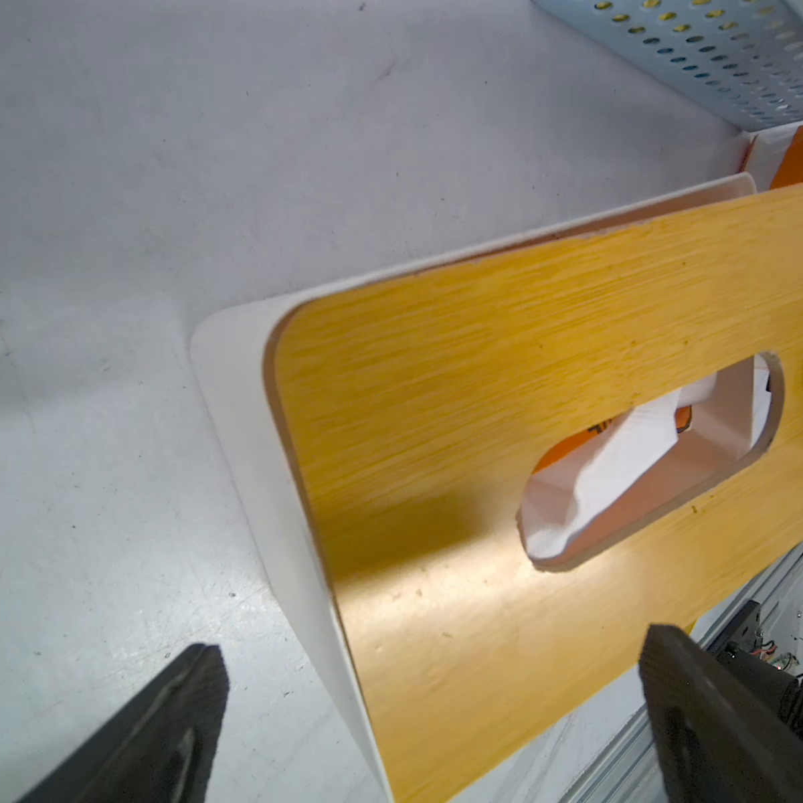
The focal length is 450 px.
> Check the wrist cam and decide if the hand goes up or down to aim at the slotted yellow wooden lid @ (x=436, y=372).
Up.
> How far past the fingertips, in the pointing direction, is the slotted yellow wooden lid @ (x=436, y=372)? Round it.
Approximately 0.02m.
